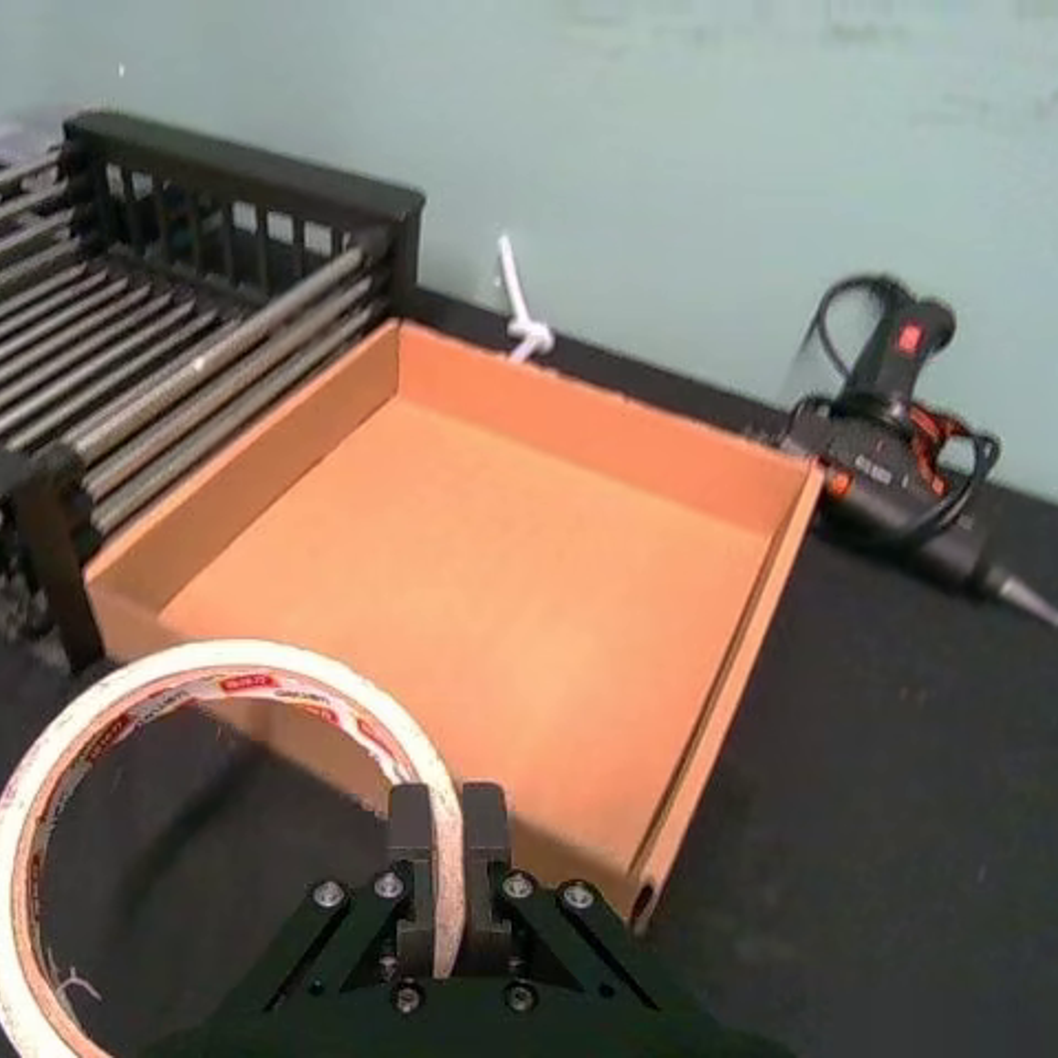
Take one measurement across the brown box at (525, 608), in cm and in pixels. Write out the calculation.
True size ~ 20.1 cm
Edge pixels: (198, 471), (739, 698)
Size in pixels = sqrt((739 - 198)**2 + (698 - 471)**2) = 587 px
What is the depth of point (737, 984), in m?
0.234
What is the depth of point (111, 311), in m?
0.457
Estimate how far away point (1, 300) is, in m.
0.464
